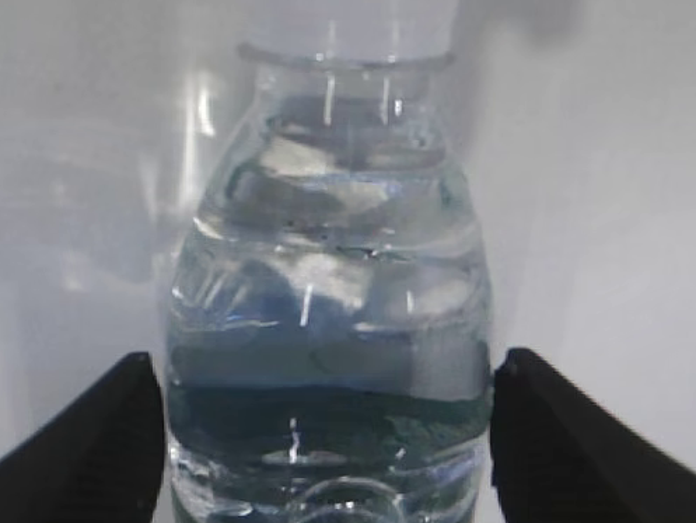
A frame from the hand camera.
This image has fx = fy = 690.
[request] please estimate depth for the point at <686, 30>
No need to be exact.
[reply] I'd say 14 cm.
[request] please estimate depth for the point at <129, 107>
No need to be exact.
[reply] I'd say 13 cm.
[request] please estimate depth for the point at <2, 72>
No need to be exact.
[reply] I'd say 12 cm.
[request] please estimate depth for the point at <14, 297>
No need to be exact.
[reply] I'd say 14 cm.
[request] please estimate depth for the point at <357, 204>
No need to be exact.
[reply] I'd say 14 cm.
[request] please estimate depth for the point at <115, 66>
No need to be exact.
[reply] I'd say 13 cm.
